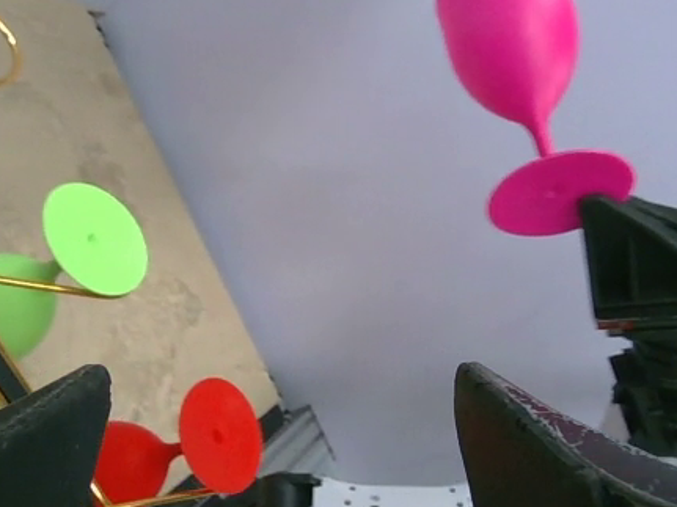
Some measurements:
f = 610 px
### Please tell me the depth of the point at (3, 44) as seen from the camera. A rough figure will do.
78 cm

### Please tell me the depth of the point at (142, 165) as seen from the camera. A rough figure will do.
91 cm

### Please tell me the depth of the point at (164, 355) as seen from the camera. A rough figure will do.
78 cm

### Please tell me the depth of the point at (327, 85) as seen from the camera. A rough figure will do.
89 cm

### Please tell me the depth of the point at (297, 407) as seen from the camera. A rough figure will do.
99 cm

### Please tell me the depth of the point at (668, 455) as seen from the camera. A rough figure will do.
46 cm

